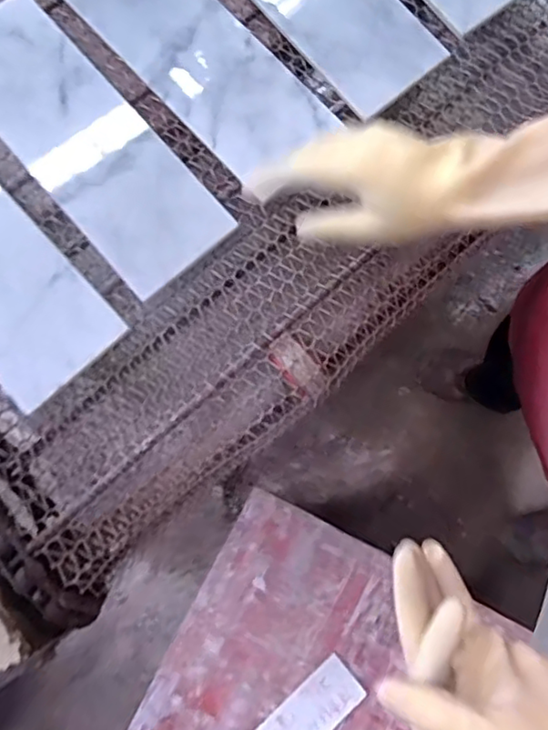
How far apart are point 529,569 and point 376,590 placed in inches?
14.42

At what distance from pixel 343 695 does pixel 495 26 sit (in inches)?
38.75

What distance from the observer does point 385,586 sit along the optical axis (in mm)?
1053

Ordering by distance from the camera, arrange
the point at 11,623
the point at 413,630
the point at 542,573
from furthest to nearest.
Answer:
1. the point at 542,573
2. the point at 11,623
3. the point at 413,630

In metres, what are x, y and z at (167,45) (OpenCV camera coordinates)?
(-0.098, -0.303, 0.570)

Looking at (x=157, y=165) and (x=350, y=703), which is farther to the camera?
(x=350, y=703)

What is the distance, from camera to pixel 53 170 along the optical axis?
0.57 m

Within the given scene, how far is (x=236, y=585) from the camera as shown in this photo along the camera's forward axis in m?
1.08

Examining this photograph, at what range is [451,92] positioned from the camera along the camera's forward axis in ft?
1.75

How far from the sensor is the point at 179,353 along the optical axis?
1.792 ft

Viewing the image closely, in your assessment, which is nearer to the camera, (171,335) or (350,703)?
(171,335)

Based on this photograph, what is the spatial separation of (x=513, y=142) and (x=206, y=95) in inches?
12.10

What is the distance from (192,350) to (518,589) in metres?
0.99

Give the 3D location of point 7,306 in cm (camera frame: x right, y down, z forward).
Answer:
(-21.9, -5.4, 55.7)

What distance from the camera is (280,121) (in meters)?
0.54

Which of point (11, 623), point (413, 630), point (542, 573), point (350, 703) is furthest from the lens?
point (542, 573)

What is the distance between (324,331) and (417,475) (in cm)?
78.1

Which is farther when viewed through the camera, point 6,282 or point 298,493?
point 298,493

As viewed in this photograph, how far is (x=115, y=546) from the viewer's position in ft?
1.84

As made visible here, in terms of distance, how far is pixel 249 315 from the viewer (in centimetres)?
54.0

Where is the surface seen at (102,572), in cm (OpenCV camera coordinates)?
(-13.5, 16.6, 56.1)

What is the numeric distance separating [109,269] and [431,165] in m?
0.30

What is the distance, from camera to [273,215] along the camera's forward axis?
55.4cm
